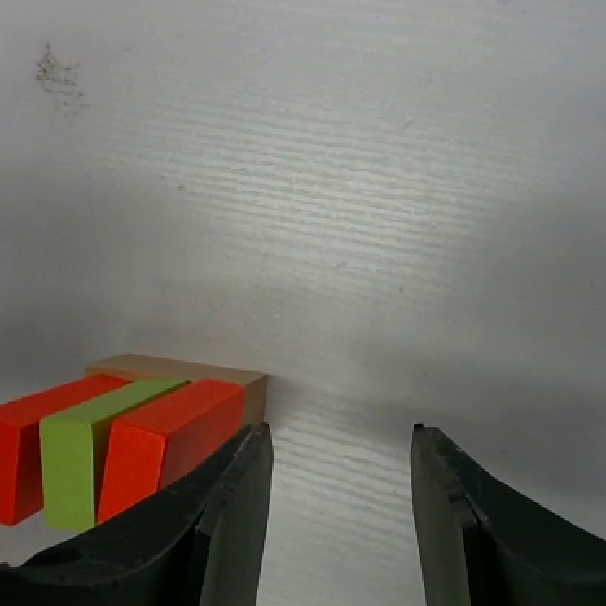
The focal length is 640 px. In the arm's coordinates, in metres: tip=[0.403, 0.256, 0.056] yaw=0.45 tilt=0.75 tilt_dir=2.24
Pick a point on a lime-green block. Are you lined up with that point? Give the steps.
Lime-green block: at (74, 434)
Spot straight below the gripper: (373, 396)
Gap right in the image ≈ -0.052 m
Gap up in the image ≈ 0.004 m
Image right, in the arm's axes = (cos(yaw), sin(yaw)) = (cos(0.45), sin(0.45)) = (0.900, 0.435)
Image up, in the arm's axes = (-sin(yaw), cos(yaw)) = (-0.435, 0.900)
Move = gap right × image right + gap up × image up = -0.052 × (0.900, 0.435) + 0.004 × (-0.435, 0.900) = (-0.049, -0.019) m
Target = tip + move = (0.403, 0.256) + (-0.049, -0.019) = (0.354, 0.237) m
Length of the move = √((-0.049)² + (-0.019)²) = 0.053 m
Lined up (within 0.02 m)? 0.053 ≥ 0.02, so no
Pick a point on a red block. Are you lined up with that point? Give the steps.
Red block: at (160, 440)
Spot straight below the gripper: (373, 396)
Gap right in the image ≈ -0.033 m
Gap up in the image ≈ 0.004 m
Image right, in the arm's axes = (cos(yaw), sin(yaw)) = (cos(0.45), sin(0.45)) = (0.900, 0.435)
Image up, in the arm's axes = (-sin(yaw), cos(yaw)) = (-0.435, 0.900)
Move = gap right × image right + gap up × image up = -0.033 × (0.900, 0.435) + 0.004 × (-0.435, 0.900) = (-0.031, -0.011) m
Target = tip + move = (0.403, 0.256) + (-0.031, -0.011) = (0.372, 0.245) m
Length of the move = √((-0.031)² + (-0.011)²) = 0.033 m
Lined up (within 0.02 m)? 0.033 ≥ 0.02, so no
